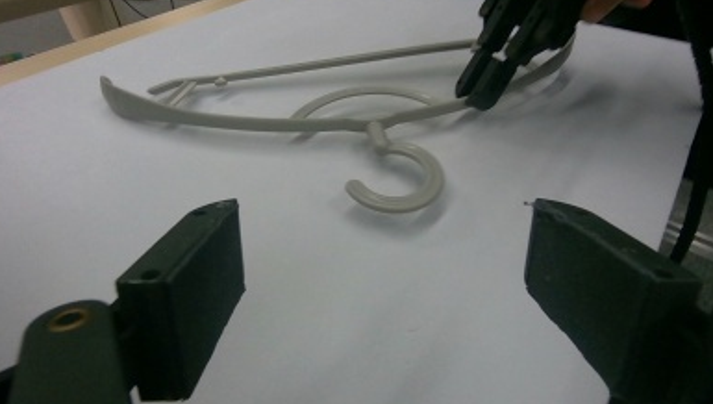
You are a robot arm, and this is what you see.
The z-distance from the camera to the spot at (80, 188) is twenty-six centimetres.
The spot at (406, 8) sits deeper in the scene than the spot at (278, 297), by twenty-eight centimetres.
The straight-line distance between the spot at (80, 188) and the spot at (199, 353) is twenty-four centimetres.
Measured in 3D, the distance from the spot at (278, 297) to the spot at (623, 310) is seventeen centimetres.
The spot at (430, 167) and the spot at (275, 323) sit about fourteen centimetres from each other.
